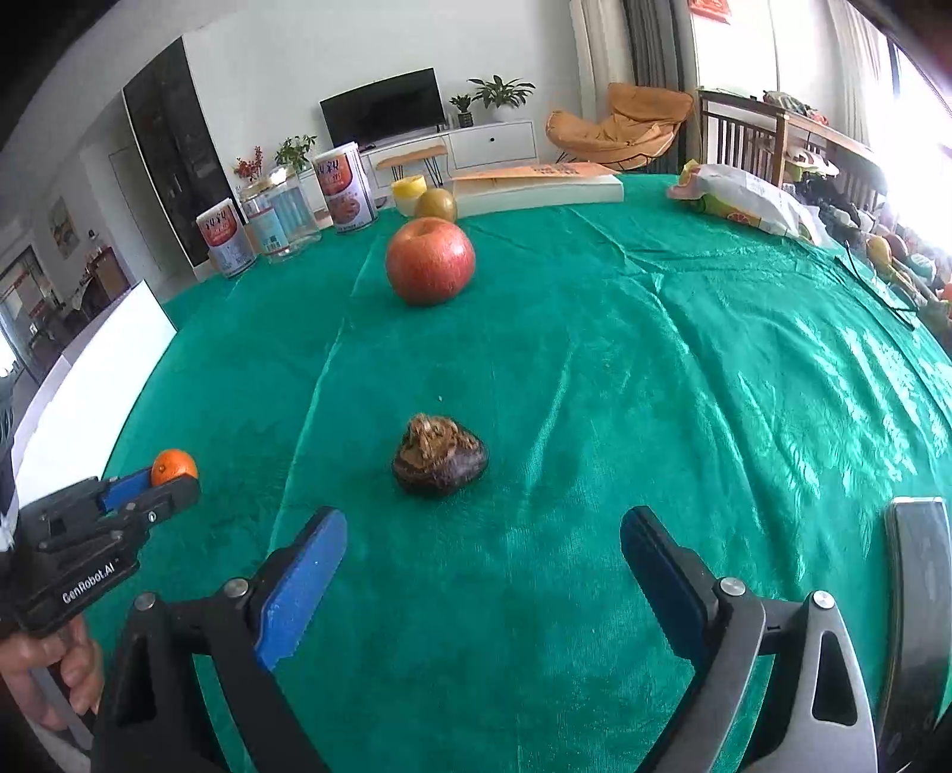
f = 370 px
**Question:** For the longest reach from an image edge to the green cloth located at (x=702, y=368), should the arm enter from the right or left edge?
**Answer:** left

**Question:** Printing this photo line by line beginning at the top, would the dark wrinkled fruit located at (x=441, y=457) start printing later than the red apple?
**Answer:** yes

